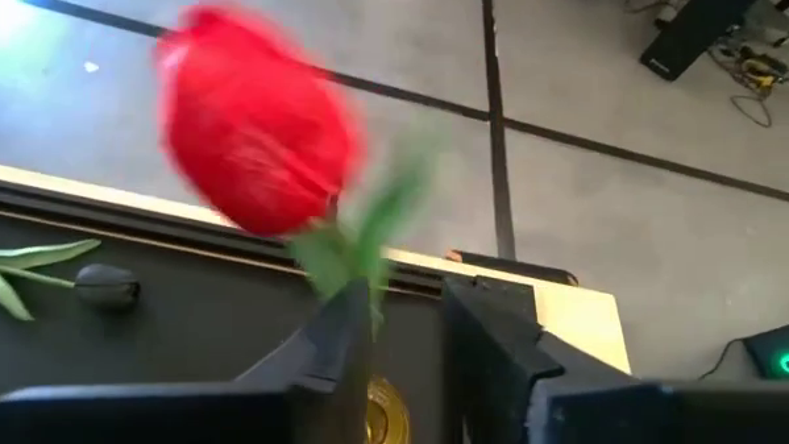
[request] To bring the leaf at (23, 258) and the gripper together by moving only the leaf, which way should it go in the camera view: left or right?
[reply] right
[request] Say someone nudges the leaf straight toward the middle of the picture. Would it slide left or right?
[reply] right
